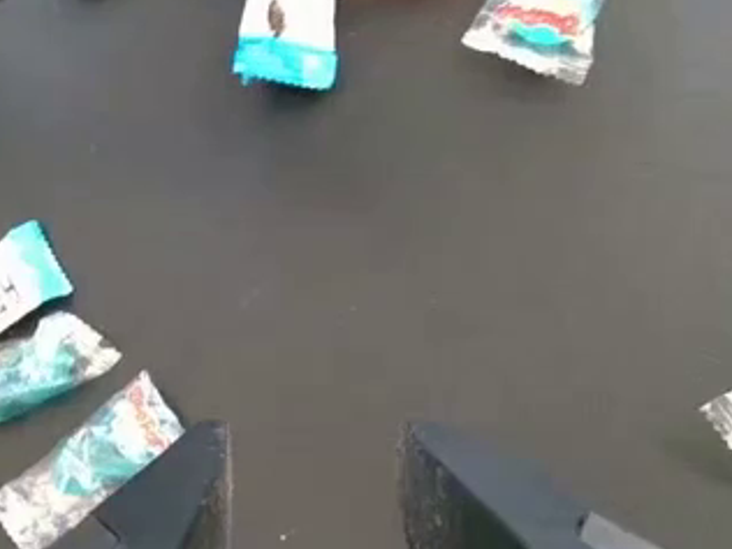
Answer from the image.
**Find the depth of pixel (568,84). I need it in cm. Roughly is fine.**
25 cm

**What's the camera depth reading for pixel (191,19) in cm? Roughly is fine.**
28 cm

**What's the camera's distance to pixel (144,286) in cm? Roughly is fine.**
26 cm

**What depth does the camera see pixel (510,374) at in cm? Roughly is fine.**
23 cm

**Estimate the distance that separates pixel (510,374) and pixel (191,19). I need it in cm. Roughly is fine.**
18 cm

**Checking: how far is pixel (334,84) from pixel (633,288) in cm? Roughly is fine.**
12 cm

**How far away does pixel (10,420) sit from the point where this was shot in cm? Roughly is fine.**
26 cm

**I want to know how far pixel (633,288) is from the camera. I need it in cm. Roughly is fine.**
23 cm

